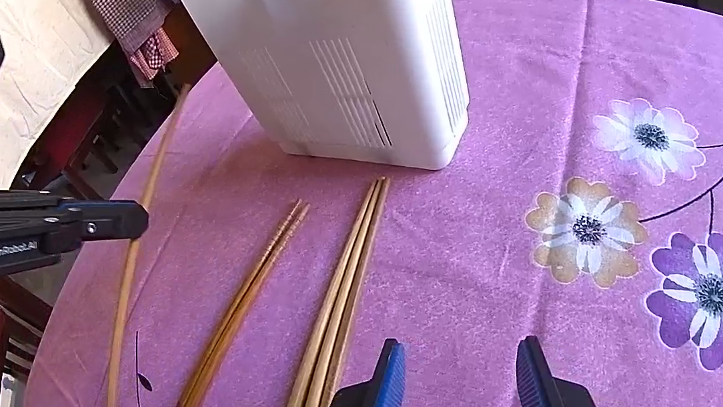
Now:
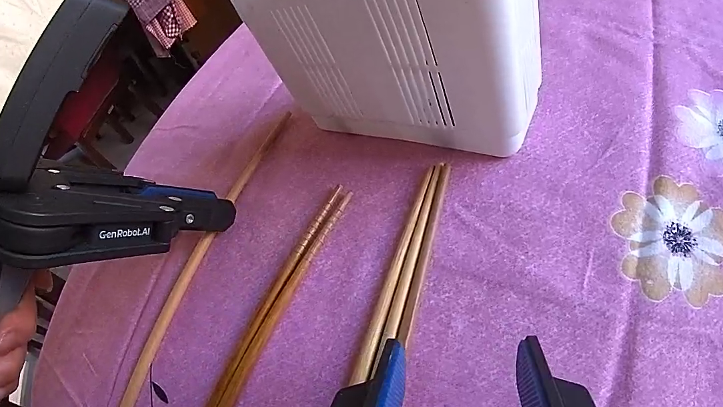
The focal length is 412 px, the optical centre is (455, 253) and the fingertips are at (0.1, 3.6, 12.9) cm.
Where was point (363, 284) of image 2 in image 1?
[316, 279]
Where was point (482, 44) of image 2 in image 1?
[404, 75]
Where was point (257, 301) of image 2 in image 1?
[229, 298]
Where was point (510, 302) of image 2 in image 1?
[436, 289]
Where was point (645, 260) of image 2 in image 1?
[555, 249]
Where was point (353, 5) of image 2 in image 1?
[302, 47]
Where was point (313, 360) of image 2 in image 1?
[274, 344]
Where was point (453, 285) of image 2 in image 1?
[390, 277]
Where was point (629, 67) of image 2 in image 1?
[554, 84]
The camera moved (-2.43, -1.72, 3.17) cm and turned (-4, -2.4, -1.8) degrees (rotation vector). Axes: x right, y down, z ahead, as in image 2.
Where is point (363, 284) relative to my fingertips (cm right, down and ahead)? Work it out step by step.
Same point in image 1: (316, 279)
Lens distortion: small
With the camera's turn undone = (316, 279) rotated by (4, 2.4, 1.8) degrees = (335, 246)
Disparity in y = 246 - 284 = -38 px
Pixels from centre = 246 - 253 = -7 px
Depth = (focal length * move down - pixels from centre * move ahead) / disparity = (412 * (-1.72) - (-7) * 3.17) / (-38) = (-708.64 - (-22.19)) / (-38) = -686.45 / (-38) = 18.1 cm
Right of the camera = (x - centre x) * depth / focal length = (363 - 455) * 18.1 / 412 = -4.0 cm
Down from the camera = (y - centre y) * depth / focal length = (284 - 253) * 18.1 / 412 = 1.4 cm
Offset = (right, down, depth) - fingertips = (-4.0, 1.4, 18.1) - (0.1, 3.6, 12.9) = (-4.1, -2.2, 5.2) cm
Between the fingers? no
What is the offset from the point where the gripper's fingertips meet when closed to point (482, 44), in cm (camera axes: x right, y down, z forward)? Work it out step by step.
Same point in image 1: (404, 75)
Lens distortion: too large to triangulate
Depth by eye ≈ 13.8 cm
Right of the camera ≈ 1.0 cm
Down from the camera ≈ -7.7 cm
Offset = (right, down, depth) - fingertips = (1.0, -7.7, 13.8) - (0.1, 3.6, 12.9) = (0.9, -11.3, 0.9) cm
Between the fingers? no
